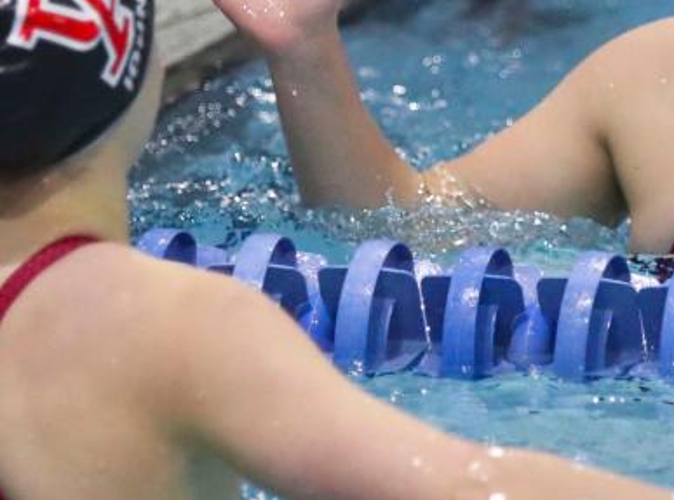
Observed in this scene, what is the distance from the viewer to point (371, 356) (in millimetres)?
9070

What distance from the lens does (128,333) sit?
5.97 m

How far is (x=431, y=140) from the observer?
40.8 feet

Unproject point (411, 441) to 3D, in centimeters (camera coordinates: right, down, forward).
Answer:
(8, 21, 589)

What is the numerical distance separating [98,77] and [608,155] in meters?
3.64

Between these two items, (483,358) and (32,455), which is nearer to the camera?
(32,455)

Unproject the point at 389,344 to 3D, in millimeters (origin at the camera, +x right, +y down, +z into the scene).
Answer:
(90, 162, 9187)

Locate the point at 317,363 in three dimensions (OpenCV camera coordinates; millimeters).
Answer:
(-22, 127, 5982)

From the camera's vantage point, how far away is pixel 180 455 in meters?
6.15

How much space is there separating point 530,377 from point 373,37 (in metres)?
4.90

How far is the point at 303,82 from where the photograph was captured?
912 cm

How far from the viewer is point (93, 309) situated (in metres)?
6.01

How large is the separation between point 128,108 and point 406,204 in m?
3.39

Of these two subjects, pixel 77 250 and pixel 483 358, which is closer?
pixel 77 250

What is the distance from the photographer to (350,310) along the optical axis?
29.8 ft

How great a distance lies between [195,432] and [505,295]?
3112mm

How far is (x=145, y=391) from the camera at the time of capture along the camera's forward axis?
19.6 feet

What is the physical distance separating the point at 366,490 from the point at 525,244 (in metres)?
3.99

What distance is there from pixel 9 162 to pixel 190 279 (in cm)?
25

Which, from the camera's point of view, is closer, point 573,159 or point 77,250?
point 77,250

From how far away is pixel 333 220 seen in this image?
9762mm
